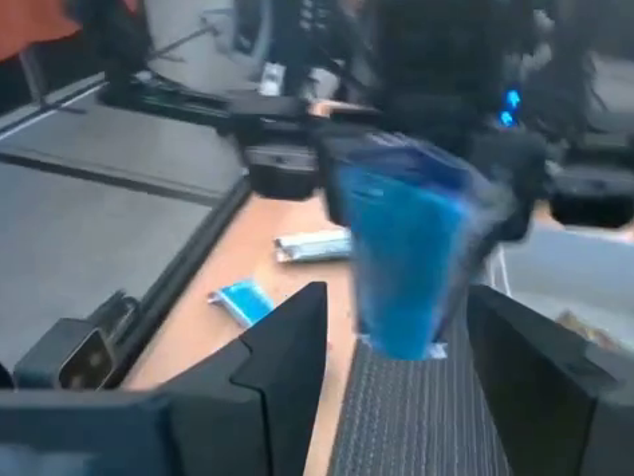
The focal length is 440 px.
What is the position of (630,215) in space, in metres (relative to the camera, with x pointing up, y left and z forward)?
(0.010, -0.134, 0.172)

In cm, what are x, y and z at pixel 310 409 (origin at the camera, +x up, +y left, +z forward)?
(-3.4, 0.1, 8.7)

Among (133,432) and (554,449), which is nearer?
(133,432)

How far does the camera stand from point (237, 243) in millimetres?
463

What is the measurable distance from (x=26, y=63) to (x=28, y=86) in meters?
0.117

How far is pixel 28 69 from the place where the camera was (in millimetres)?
2357

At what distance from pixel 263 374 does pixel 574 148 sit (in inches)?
6.21

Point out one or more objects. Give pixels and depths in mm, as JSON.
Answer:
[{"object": "blue granola bar", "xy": [402, 251], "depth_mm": 105}]

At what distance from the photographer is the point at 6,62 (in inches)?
87.62

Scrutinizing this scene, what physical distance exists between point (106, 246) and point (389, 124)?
1.724 meters

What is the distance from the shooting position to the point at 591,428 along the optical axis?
55 mm

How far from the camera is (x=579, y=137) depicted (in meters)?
0.158

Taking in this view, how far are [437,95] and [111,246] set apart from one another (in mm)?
1741

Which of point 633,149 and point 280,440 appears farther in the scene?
point 633,149

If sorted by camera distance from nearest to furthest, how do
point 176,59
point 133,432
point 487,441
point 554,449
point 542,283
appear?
point 133,432
point 554,449
point 487,441
point 542,283
point 176,59

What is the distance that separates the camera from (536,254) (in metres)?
0.398

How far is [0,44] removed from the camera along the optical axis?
2.145 m

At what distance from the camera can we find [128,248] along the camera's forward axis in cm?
170.1
